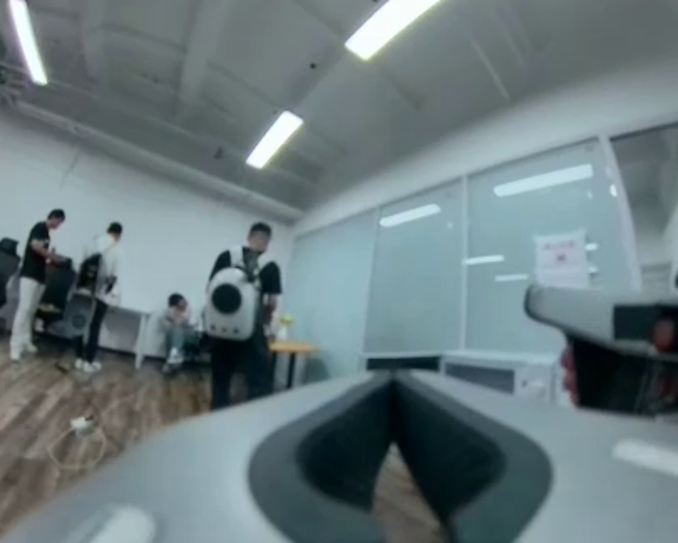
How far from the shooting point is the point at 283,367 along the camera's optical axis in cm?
372.9

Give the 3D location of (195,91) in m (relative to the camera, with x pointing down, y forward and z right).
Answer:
(-2.368, 2.842, -2.074)

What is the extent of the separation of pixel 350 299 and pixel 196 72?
3.363 meters

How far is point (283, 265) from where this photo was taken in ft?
14.298

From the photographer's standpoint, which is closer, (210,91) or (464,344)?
(464,344)

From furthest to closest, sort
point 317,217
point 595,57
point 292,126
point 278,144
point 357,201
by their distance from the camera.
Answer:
point 317,217 → point 357,201 → point 278,144 → point 292,126 → point 595,57

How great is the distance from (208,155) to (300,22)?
2.505 meters

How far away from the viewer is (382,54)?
198.1 cm

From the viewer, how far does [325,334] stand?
117.48 inches

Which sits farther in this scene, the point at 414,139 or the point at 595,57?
the point at 414,139

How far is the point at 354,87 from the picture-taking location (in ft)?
8.113

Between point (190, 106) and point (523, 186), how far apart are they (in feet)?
14.196

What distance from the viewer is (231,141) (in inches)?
153.71

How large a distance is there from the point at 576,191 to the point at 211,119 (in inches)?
178.09

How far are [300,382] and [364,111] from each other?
3.578m

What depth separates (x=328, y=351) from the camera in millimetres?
2864

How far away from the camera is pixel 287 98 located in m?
2.868

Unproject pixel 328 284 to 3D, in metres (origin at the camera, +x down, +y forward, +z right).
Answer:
(0.157, 3.158, -0.127)

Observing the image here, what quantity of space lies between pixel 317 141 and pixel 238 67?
4.820 feet

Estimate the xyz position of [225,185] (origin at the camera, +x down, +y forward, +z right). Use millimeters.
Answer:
(-1224, 3530, -1698)

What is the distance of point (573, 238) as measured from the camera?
1092mm

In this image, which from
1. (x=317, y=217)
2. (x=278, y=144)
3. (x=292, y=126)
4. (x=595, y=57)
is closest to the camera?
(x=595, y=57)
